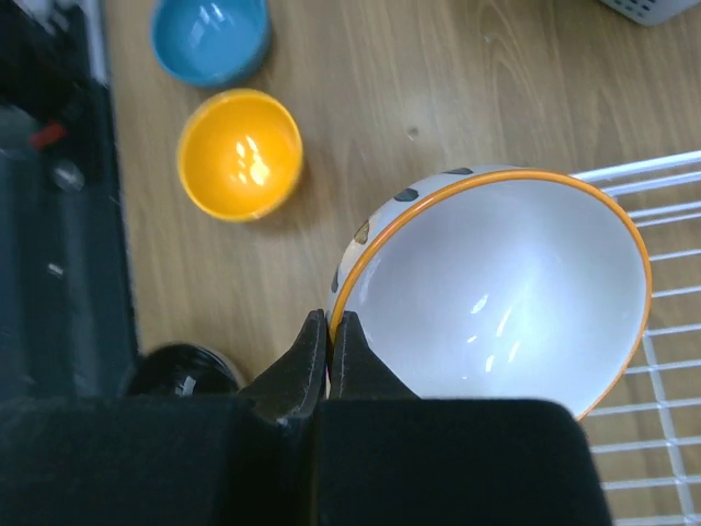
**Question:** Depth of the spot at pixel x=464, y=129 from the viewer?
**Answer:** About 39.1 centimeters from the camera.

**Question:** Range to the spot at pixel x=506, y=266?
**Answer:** 17.2 centimeters.

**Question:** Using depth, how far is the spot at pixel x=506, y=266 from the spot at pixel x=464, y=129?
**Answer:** Somewhere around 25.5 centimeters.

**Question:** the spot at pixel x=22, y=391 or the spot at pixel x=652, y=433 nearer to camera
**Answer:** It looks like the spot at pixel x=652, y=433 is nearer.

